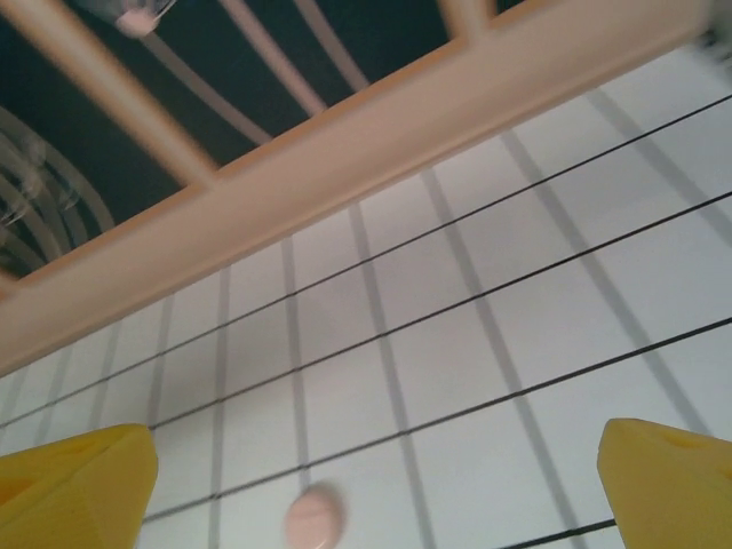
the pink case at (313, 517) side-to-side offset from the gripper axis: Left: 46 millimetres.
forward reach from the gripper tips to the pink case: 179 millimetres.
